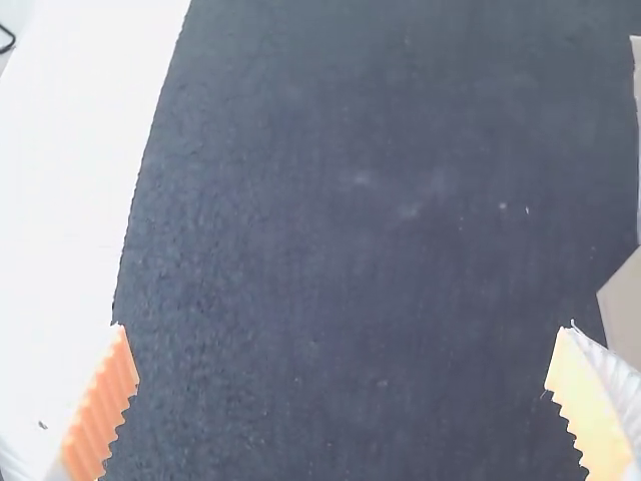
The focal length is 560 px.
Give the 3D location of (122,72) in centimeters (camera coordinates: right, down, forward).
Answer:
(-22.3, -17.8, 48.5)

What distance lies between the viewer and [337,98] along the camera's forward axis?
1.467 feet

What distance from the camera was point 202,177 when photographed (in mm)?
421

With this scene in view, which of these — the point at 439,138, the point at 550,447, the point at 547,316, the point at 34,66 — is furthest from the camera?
the point at 34,66

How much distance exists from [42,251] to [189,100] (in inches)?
7.35

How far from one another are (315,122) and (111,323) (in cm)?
22.5

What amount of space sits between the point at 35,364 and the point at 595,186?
1.548 feet

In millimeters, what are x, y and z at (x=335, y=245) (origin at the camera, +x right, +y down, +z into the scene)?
(-7, -4, 391)

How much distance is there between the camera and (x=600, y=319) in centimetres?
35.8

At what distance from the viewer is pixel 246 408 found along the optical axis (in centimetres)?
34.6

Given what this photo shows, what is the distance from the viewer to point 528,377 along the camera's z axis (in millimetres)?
345

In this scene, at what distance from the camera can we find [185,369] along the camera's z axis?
0.358 metres

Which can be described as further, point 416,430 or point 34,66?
point 34,66

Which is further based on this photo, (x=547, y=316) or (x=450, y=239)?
(x=450, y=239)

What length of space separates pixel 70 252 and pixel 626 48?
569mm

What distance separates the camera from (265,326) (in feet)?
1.209

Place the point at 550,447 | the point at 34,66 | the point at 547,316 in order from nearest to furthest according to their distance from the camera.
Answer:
the point at 550,447
the point at 547,316
the point at 34,66

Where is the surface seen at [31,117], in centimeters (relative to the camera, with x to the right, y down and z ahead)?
(-32.9, -13.9, 47.4)

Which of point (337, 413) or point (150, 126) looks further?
point (150, 126)

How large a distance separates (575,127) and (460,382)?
0.792 ft

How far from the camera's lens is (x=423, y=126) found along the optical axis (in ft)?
1.415

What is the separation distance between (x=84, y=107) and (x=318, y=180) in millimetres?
258

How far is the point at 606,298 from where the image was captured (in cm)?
35.8
